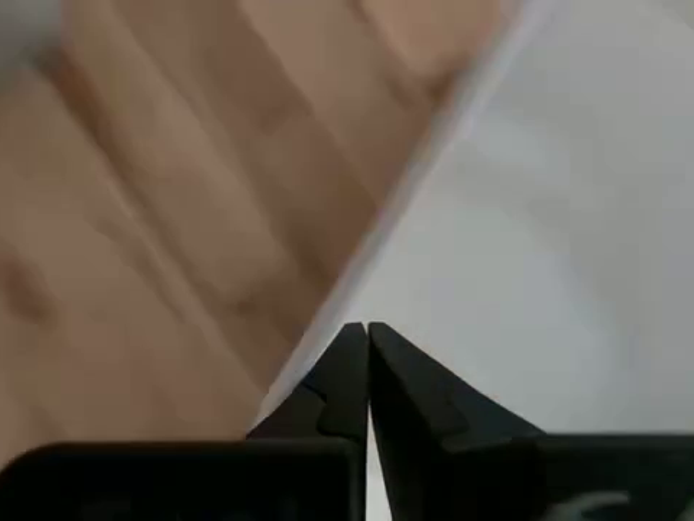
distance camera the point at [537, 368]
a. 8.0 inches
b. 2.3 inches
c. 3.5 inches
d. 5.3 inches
a
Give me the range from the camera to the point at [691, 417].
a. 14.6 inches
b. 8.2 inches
b
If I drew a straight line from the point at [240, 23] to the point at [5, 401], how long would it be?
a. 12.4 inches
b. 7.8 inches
b
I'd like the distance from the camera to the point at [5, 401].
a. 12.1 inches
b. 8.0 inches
b
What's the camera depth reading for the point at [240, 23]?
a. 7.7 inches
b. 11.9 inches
a
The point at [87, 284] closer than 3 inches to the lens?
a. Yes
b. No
b
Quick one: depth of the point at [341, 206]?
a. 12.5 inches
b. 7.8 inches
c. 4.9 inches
b
